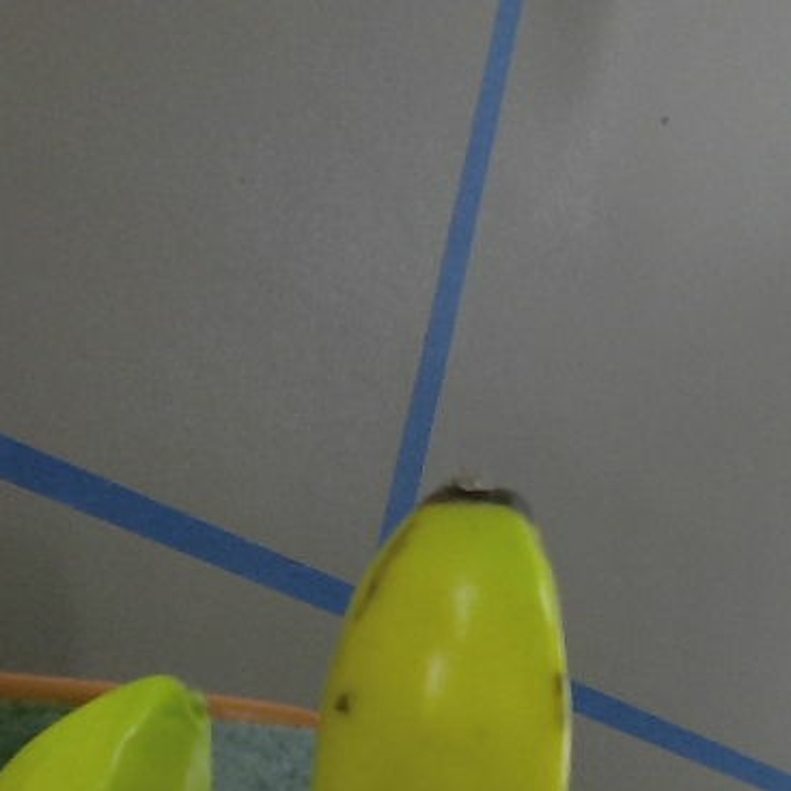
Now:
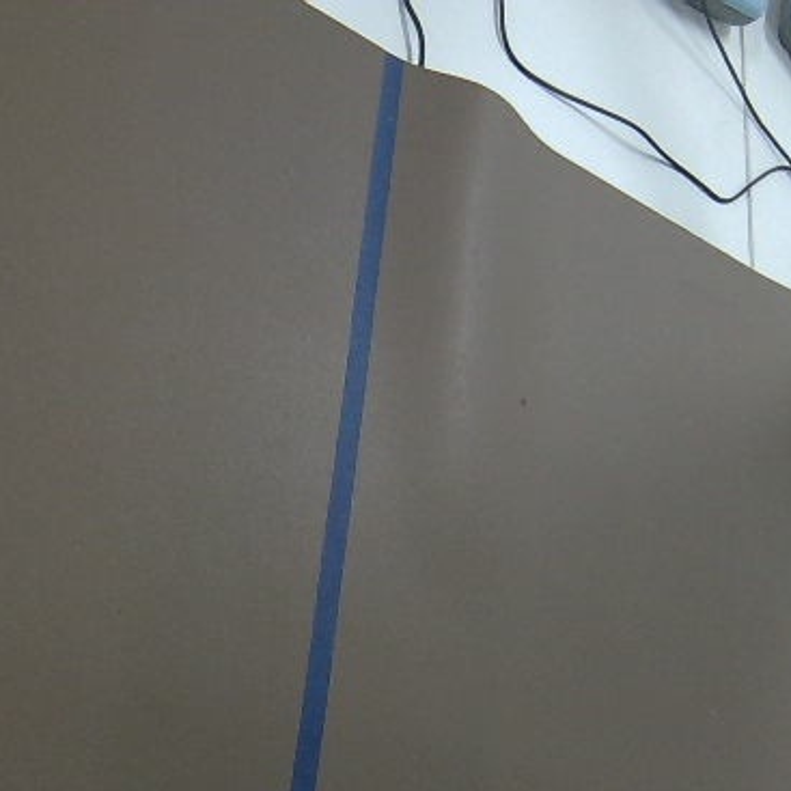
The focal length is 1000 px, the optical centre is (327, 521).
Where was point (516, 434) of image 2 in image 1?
[654, 149]
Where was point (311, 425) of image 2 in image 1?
[457, 59]
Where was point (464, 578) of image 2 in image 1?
[593, 277]
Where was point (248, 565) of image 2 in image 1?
[380, 181]
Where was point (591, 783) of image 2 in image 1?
[695, 529]
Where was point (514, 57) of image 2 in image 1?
out of view
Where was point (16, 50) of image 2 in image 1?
out of view
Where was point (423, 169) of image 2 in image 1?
out of view
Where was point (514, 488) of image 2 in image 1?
[648, 203]
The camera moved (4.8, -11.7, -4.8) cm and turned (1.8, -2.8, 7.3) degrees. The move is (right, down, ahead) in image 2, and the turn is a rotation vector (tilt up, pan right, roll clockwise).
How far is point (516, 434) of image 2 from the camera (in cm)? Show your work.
Match in image 1: (654, 149)
Lens distortion: small
Without the rotation = (654, 149) rotated by (-1.8, 2.8, -7.3) degrees = (656, 137)
Disparity in y = 137 - 434 = -297 px
Pixels from centre = 137 - 521 = -384 px
Depth = (focal length · move down - pixels from centre · move ahead) / disparity = (1000 · (-11.7) - (-384) · (-4.8)) / (-297) = (-11700 - 1843.2) / (-297) = -13543.2 / (-297) = 45.6 cm
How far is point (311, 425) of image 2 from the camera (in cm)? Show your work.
Match in image 1: (457, 59)
Lens distortion: small
Without the rotation = (457, 59) rotated by (-1.8, 2.8, -7.3) degrees = (447, 78)
Disparity in y = 78 - 425 = -347 px
Pixels from centre = 78 - 521 = -443 px
Depth = (focal length · move down - pixels from centre · move ahead) / disparity = (1000 · (-11.7) - (-443) · (-4.8)) / (-347) = (-11700 - 2126.4) / (-347) = -13826.4 / (-347) = 39.8 cm
